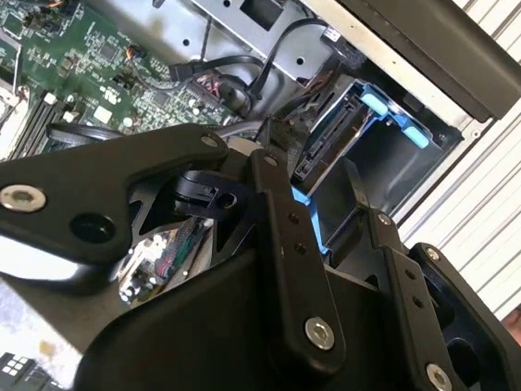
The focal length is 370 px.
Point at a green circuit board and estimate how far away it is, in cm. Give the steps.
Position in the image: (75, 48)
Edges: (70, 109), (122, 34)
Apparent span = √((122 - 70)² + (109 - 34)²) = 91 px
Actual span ≈ 8.5 cm
Distance from the camera = focal length × actual span / apparent span = 370 × 8.5 / 91 = 34.6 cm
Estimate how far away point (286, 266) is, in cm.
7.5
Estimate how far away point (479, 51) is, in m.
0.185
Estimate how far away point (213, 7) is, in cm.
24.2
